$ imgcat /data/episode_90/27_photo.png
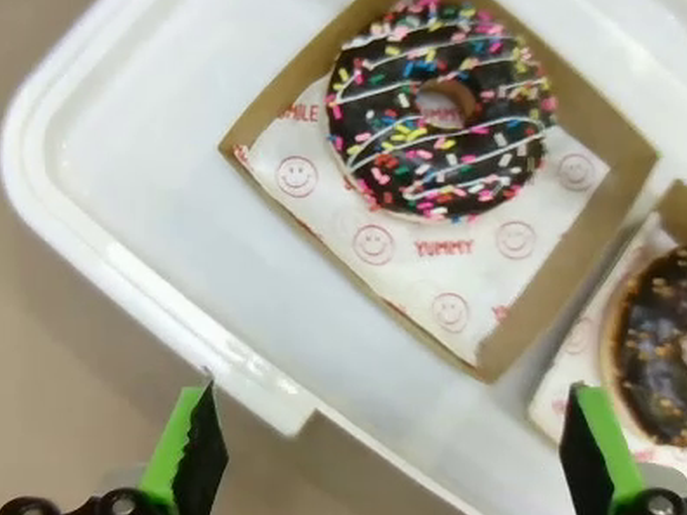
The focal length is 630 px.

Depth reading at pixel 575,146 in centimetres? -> 27 cm
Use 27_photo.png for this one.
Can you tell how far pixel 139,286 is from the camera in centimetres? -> 23 cm
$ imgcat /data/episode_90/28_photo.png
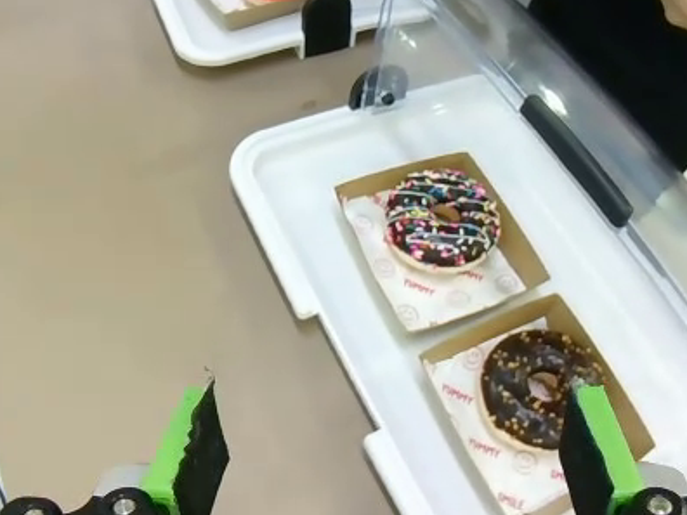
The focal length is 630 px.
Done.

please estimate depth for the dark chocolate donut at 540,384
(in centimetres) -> 43 cm
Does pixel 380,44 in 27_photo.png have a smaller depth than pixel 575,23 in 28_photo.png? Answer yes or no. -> Yes
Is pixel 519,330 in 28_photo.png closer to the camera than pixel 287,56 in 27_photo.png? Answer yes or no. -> No
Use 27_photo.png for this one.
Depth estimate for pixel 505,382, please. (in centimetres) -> 26 cm
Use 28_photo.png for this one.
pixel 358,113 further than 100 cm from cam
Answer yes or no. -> No
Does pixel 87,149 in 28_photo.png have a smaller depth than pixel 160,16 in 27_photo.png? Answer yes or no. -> No
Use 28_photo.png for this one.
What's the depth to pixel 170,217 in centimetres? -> 52 cm
